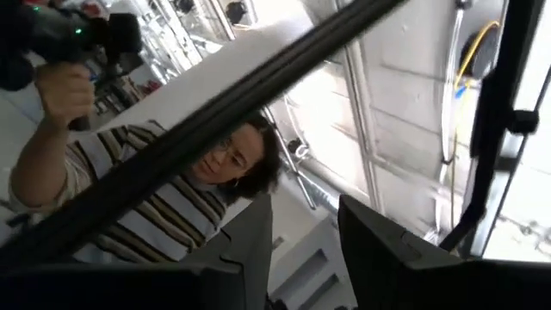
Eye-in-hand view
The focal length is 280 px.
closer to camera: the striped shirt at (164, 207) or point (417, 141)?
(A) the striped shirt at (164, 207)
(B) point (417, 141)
A
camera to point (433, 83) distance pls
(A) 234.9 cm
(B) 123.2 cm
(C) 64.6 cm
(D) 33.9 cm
A
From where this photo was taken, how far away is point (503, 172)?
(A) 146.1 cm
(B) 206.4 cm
A
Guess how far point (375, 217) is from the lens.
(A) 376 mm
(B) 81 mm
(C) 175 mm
B
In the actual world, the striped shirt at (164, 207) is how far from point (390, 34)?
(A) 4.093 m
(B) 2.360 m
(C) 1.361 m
B
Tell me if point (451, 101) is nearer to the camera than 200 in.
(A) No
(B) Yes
B
